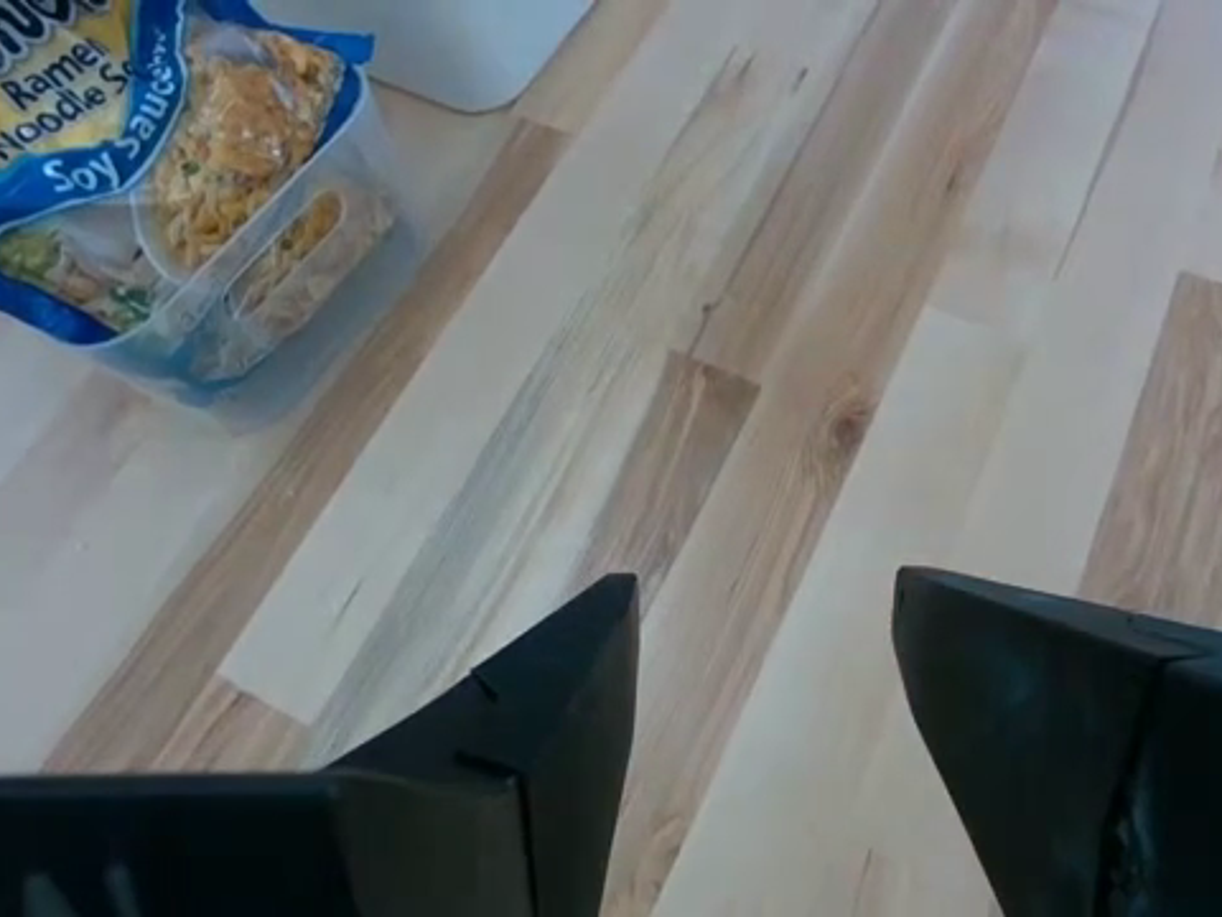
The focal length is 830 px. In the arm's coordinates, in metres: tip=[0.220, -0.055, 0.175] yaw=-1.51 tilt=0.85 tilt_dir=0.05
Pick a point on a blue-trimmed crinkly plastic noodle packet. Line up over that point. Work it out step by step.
Blue-trimmed crinkly plastic noodle packet: at (100, 131)
Spot straight below the gripper: (712, 790)
Offset right in the picture ~ -0.179 m
Offset up in the picture ~ 0.162 m
Picture right, in the arm's axes = (cos(yaw), sin(yaw)) = (cos(-1.51), sin(-1.51)) = (0.061, -0.998)
Picture up, in the arm's axes = (-sin(yaw), cos(yaw)) = (0.998, 0.061)
Move = offset right * picture right + offset up * picture up = -0.179 * (0.061, -0.998) + 0.162 * (0.998, 0.061) = (0.151, 0.189) m
Target = tip + move = (0.220, -0.055) + (0.151, 0.189) = (0.371, 0.134) m
Distance to move = sqrt(0.151**2 + 0.189**2) = 0.242 m
Lined up before moving (within 0.02 m)? 0.242 >= 0.02, so no
